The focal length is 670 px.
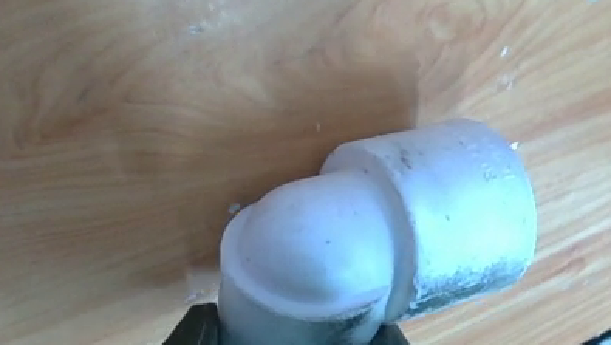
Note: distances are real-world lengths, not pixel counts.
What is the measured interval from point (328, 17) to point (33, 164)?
60 mm

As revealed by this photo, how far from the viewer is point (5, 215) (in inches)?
4.73

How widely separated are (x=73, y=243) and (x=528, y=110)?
0.113 m

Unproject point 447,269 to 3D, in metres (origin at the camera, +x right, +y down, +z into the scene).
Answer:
(0.026, 0.018, 0.123)

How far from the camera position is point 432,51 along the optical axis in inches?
5.74

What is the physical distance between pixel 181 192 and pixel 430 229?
50mm

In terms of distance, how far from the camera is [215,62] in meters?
0.123

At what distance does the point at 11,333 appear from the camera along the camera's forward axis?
5.31 inches

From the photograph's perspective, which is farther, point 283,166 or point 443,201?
point 283,166

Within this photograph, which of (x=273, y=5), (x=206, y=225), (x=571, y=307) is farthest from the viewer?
(x=571, y=307)

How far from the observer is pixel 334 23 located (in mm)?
130

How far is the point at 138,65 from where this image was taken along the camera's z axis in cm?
11.7

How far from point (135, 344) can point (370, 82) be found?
3.15 inches

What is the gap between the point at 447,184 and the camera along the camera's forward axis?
0.409 ft

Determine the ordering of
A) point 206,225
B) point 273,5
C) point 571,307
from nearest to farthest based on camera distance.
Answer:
point 273,5, point 206,225, point 571,307

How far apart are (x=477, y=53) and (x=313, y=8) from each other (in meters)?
0.045

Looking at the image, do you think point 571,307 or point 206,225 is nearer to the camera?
point 206,225

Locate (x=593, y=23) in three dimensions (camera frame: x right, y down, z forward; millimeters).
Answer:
(69, -35, 164)

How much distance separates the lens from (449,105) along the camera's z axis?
0.157 m

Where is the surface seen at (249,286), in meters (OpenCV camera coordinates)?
(-0.010, 0.021, 0.119)

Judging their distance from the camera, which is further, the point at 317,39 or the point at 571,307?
the point at 571,307

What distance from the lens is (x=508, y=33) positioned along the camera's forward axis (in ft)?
0.502

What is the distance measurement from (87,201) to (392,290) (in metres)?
0.060
